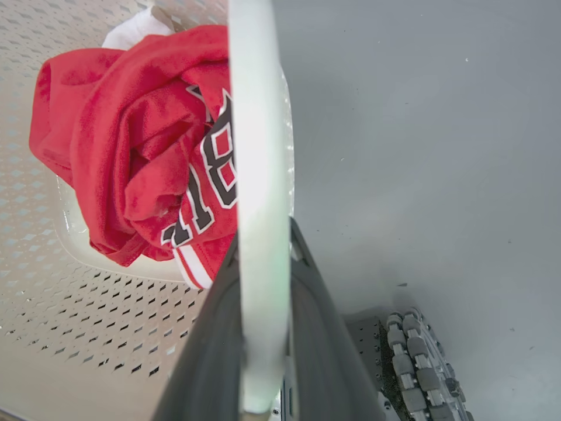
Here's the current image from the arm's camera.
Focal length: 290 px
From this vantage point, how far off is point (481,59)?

It's about 0.346 meters away.

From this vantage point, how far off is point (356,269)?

It's about 0.452 meters away.

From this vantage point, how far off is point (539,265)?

It's about 0.392 meters away.

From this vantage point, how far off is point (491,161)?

It's about 0.373 meters away.

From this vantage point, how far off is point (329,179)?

It's about 0.427 meters away.

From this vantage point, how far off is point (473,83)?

It's about 0.355 meters away.

